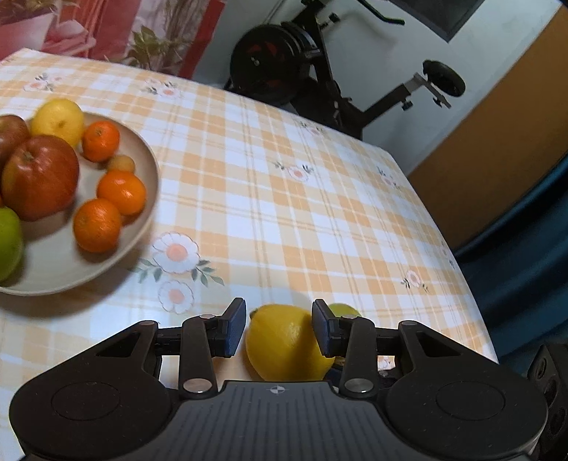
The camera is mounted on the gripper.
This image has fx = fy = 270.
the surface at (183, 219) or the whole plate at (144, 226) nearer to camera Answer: whole plate at (144, 226)
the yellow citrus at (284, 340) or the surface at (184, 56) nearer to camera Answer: yellow citrus at (284, 340)
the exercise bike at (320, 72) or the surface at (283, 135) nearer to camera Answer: surface at (283, 135)
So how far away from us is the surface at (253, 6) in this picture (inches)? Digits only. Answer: 45.2
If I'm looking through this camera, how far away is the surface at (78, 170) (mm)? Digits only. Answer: 164
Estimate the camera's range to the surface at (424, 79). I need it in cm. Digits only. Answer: 91.6
